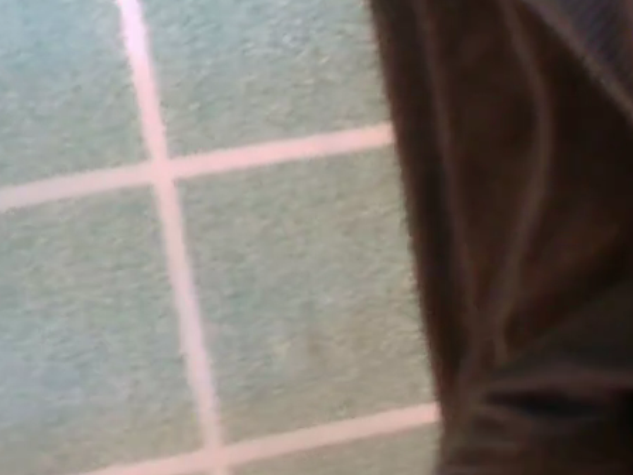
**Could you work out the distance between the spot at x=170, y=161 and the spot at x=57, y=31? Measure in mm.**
20

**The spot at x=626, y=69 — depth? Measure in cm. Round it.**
11

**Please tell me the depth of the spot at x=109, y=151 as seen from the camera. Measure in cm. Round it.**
16

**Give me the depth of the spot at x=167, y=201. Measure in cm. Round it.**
16

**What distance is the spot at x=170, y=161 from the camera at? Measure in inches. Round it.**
6

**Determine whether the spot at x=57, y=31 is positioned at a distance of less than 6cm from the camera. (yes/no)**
No.

